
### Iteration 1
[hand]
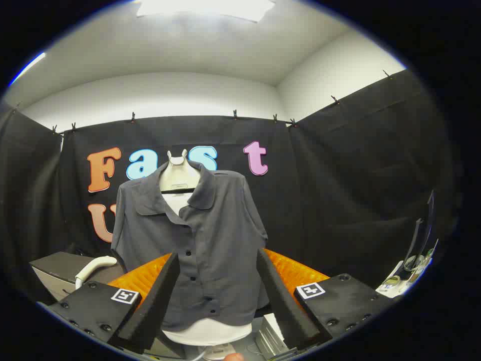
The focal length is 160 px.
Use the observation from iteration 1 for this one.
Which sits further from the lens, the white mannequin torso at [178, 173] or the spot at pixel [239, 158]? The spot at pixel [239, 158].
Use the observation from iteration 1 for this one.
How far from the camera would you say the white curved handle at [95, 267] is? 35 centimeters.

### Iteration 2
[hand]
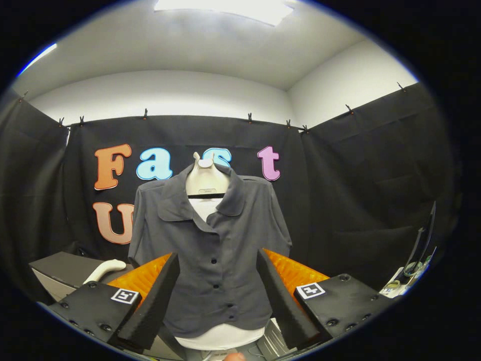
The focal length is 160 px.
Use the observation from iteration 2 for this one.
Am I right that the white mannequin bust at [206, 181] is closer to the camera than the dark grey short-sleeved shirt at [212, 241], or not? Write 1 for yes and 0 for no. 0

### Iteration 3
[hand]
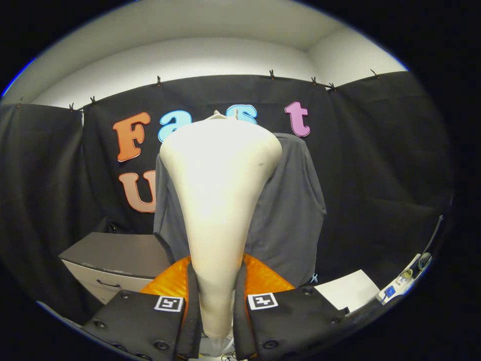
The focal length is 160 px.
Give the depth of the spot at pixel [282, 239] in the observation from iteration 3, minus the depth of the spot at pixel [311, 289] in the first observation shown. 35 centimeters.
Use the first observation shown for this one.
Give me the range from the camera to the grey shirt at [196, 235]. 41 centimeters.
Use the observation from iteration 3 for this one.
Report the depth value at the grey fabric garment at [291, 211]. 42 centimeters.
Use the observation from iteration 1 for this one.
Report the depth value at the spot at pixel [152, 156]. 102 centimeters.
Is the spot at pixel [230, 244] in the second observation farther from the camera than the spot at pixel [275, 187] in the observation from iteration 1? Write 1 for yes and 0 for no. 0
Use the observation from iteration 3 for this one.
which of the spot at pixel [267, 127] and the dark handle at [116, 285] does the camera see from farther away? The spot at pixel [267, 127].
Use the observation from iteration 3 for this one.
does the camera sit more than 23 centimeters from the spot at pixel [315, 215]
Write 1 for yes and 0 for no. 1
